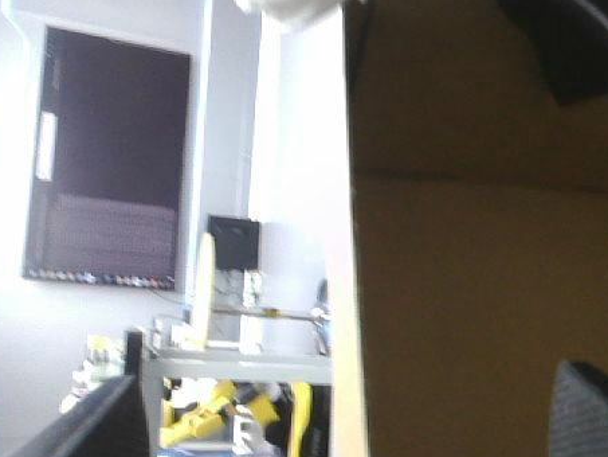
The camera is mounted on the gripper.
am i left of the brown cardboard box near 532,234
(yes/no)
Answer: Yes.
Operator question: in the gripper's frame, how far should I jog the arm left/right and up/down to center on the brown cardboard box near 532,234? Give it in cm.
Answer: 8.8 to the right, 3.4 down
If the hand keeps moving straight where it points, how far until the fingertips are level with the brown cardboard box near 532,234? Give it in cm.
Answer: 18.7
